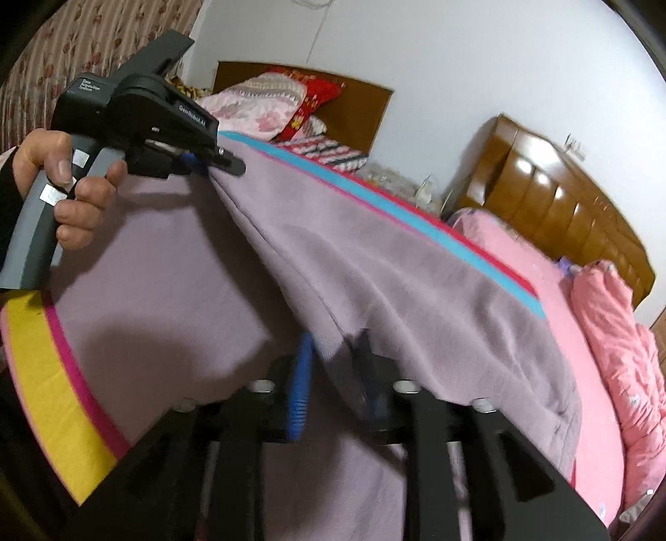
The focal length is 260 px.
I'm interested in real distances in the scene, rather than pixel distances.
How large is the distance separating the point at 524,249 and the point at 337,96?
1.36 metres

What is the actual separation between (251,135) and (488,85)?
51.67 inches

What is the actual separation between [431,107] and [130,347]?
1.62 m

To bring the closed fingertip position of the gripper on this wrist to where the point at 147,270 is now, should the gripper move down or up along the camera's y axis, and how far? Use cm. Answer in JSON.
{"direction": "up", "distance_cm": 4.1}

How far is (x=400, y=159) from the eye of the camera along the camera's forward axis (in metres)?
1.42

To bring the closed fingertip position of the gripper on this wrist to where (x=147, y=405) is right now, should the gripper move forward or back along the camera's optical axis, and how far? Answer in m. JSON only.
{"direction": "back", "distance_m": 0.029}

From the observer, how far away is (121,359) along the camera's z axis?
4.39 inches

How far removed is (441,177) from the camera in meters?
1.37

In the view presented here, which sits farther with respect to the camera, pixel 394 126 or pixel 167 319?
pixel 394 126

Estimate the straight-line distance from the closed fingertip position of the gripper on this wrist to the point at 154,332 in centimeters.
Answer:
11.9

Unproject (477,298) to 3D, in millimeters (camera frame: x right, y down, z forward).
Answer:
(127, 20, 203)

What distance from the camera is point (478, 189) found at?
1197 millimetres

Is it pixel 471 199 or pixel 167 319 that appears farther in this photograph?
pixel 471 199

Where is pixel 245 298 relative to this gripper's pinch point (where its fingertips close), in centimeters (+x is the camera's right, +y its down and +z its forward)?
(-6.4, -2.1, 4.5)

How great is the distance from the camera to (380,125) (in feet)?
4.44

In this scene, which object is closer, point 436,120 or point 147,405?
point 147,405

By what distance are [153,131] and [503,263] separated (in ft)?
1.86

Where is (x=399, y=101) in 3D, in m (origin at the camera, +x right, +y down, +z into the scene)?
(0.386, -1.030, 1.230)

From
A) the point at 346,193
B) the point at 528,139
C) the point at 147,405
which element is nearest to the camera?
the point at 147,405

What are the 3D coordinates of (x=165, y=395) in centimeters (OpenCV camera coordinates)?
(-9.6, 6.7, 11.0)

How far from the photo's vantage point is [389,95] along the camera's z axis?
3.979ft

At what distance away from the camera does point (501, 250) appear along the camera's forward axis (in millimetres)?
797

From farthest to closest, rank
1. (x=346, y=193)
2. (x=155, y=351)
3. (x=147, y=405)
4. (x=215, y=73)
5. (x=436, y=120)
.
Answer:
(x=215, y=73) > (x=436, y=120) > (x=346, y=193) > (x=155, y=351) > (x=147, y=405)

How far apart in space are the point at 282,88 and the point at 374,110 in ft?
1.84

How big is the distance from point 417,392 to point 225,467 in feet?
0.19

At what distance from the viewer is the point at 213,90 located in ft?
5.15

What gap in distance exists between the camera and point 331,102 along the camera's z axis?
134.6 centimetres
